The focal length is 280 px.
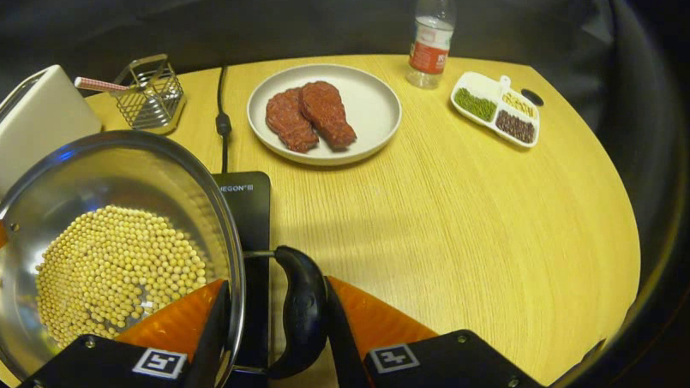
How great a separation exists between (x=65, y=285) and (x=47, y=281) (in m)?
0.026

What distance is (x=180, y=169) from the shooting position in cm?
15.5

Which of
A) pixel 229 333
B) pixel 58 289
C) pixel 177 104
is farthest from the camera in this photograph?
pixel 177 104

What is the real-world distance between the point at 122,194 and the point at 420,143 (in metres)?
0.347

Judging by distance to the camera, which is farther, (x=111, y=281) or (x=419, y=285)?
(x=419, y=285)

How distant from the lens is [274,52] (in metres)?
0.438

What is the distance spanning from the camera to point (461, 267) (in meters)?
0.257

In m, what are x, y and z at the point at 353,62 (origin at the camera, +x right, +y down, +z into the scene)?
(0.030, -0.273, 0.459)

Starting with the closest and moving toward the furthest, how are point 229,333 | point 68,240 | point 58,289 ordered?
point 229,333, point 58,289, point 68,240

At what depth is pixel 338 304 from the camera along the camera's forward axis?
12.1 centimetres

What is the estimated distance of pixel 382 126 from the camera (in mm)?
353

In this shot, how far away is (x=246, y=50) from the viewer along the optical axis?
41.7cm

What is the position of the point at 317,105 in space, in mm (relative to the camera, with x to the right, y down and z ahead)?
(-31, -128, 335)

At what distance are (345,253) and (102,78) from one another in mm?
579

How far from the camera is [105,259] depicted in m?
0.157

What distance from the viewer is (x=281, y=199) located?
290mm

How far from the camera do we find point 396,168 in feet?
1.064

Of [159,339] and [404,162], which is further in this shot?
[404,162]

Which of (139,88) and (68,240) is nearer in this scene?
(68,240)

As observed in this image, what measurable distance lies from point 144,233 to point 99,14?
0.469 metres

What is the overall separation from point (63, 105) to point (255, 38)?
351 mm

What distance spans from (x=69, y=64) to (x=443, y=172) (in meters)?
0.694

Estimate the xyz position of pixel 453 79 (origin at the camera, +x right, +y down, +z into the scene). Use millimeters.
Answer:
(217, -229, 447)
